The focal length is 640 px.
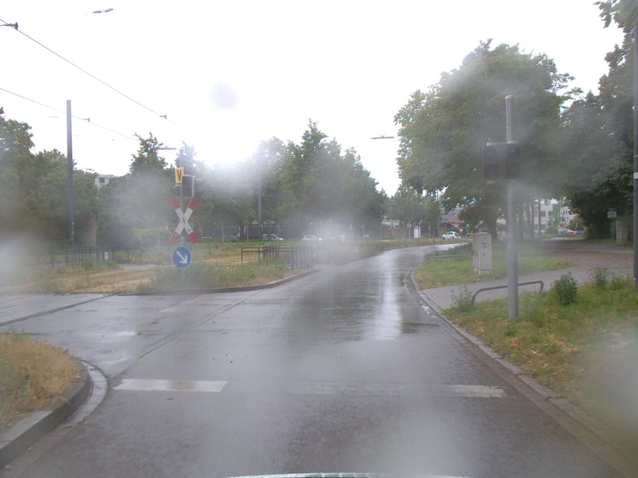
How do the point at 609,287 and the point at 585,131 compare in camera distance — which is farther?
the point at 585,131

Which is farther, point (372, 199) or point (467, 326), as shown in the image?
point (372, 199)

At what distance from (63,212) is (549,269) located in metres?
39.1

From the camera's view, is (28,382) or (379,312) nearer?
(28,382)

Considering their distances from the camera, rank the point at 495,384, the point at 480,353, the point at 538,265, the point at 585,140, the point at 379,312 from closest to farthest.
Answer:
the point at 495,384 < the point at 480,353 < the point at 379,312 < the point at 538,265 < the point at 585,140

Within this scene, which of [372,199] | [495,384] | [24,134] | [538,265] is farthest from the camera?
[372,199]

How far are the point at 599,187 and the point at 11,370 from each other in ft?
113

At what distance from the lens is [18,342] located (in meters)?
7.68

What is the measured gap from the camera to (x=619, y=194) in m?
35.5

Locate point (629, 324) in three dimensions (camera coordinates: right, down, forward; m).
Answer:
(3.99, 1.05, 8.26)

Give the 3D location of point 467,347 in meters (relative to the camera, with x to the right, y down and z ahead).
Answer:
(2.07, 1.44, 8.95)

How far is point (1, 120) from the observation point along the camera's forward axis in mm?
40195

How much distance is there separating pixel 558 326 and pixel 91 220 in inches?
1926

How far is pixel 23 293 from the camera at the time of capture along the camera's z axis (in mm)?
17067

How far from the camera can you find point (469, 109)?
36.7 metres

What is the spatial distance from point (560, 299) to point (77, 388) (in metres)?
8.70

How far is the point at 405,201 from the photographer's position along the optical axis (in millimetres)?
75205

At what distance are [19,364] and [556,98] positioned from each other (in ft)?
125

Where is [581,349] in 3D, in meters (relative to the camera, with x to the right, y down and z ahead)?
(3.07, 1.23, 7.52)

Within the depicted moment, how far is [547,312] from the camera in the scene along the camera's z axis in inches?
416

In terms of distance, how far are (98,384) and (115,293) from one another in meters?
10.9

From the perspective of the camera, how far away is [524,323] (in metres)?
9.58

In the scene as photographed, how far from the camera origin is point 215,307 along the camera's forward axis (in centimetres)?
1799
